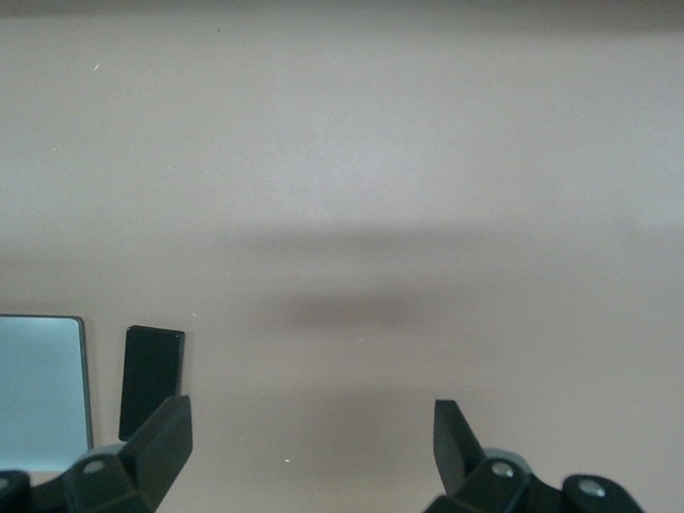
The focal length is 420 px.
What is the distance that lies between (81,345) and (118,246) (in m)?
0.139

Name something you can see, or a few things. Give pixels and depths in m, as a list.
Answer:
- phone (150, 378): 0.529 m

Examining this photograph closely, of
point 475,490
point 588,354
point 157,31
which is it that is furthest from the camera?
point 588,354

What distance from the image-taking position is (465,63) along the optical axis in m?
0.487

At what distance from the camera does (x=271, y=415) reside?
0.548 metres

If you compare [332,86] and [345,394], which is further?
[345,394]

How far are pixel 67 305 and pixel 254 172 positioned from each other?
0.973 ft

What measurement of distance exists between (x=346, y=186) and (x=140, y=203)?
10.07 inches

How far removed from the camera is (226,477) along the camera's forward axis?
1.838 ft

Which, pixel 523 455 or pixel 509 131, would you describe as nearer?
pixel 509 131

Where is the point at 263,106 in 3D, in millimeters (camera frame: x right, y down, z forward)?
(-97, -182, 493)

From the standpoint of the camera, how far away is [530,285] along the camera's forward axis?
0.524m

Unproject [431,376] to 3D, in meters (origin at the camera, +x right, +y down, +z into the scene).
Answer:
(0.113, 0.155, 0.540)

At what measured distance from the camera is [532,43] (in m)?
0.484

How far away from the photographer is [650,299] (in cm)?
52.7

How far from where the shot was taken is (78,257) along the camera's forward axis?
1.698 feet

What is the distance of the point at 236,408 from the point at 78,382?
20.7 centimetres

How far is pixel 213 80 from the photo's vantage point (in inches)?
19.26
